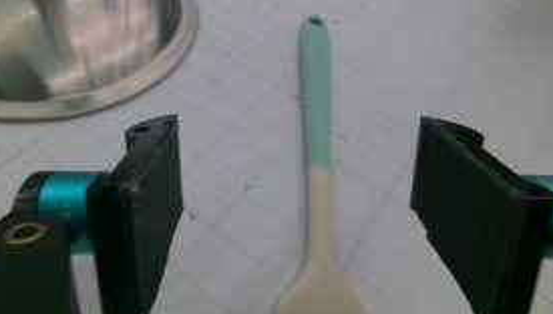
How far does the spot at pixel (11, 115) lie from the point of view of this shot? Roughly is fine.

Approx. 175 millimeters

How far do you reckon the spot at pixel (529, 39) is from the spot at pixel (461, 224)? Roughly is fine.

Approx. 244 millimeters

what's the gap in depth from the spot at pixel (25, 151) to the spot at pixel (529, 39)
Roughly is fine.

Approx. 108 millimeters

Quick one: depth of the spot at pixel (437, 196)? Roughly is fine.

Approx. 97 millimeters

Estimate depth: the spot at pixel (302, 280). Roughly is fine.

Approx. 159 millimeters

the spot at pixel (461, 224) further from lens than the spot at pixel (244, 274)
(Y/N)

N

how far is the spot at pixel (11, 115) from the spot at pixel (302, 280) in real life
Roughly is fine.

Approx. 135 millimeters

